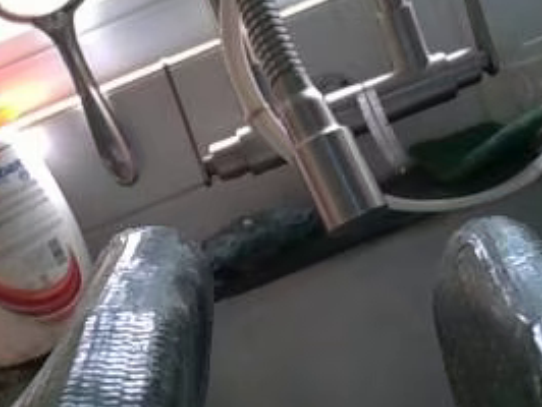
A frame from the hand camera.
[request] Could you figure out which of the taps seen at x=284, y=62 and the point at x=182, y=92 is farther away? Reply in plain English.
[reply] The point at x=182, y=92 is further.
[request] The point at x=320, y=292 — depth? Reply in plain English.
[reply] 0.479 metres from the camera.
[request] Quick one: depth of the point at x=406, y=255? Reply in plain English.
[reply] That's 0.479 metres.
